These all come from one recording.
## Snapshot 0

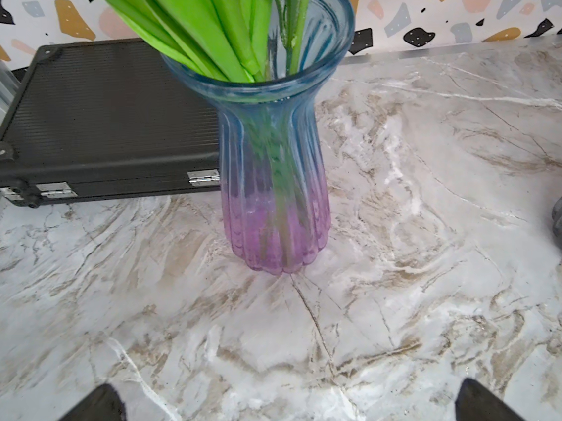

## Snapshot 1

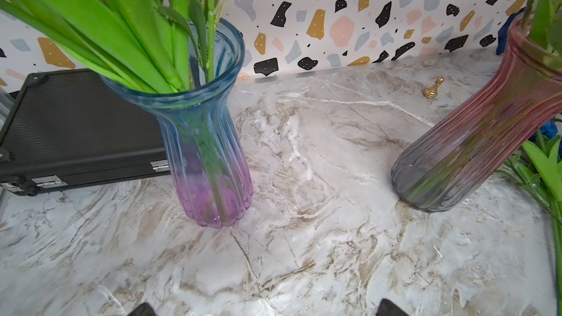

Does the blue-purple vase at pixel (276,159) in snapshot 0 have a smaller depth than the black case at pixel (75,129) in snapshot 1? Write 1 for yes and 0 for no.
1

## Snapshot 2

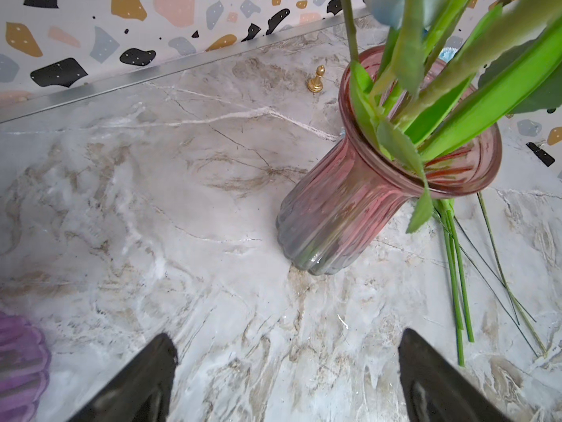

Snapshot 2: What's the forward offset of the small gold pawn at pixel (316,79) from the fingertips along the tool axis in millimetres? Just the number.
400

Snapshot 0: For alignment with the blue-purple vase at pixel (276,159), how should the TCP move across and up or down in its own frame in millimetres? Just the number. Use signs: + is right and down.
[-7, -18]

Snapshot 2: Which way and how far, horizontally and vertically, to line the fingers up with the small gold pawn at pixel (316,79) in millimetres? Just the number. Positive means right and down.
[47, -46]

